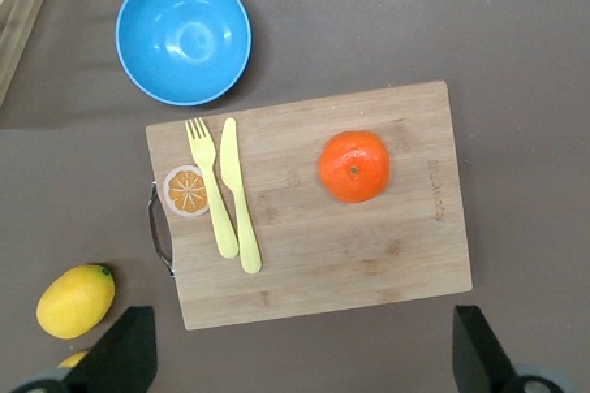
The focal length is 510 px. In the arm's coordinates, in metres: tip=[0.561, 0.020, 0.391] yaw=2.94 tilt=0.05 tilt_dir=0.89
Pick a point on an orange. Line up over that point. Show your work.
Orange: pixel (354, 167)
Where the gripper would land: (335, 142)
Error right in the picture: about 0.019 m
Error up in the picture: about -0.021 m
Picture right, in the arm's axes = (cos(yaw), sin(yaw)) = (cos(2.94), sin(2.94)) = (-0.980, 0.200)
Picture up, in the arm's axes = (-sin(yaw), cos(yaw)) = (-0.200, -0.980)
Move = error right * picture right + error up * picture up = 0.019 * (-0.980, 0.200) + (-0.021) * (-0.200, -0.980) = (-0.014, 0.024) m
New position = tip + move = (0.561, 0.020) + (-0.014, 0.024) = (0.547, 0.044) m
Distance to move = sqrt((-0.014)^2 + 0.024^2) = 0.028 m
Lined up already (within 0.02 m)? 0.028 >= 0.02, so no
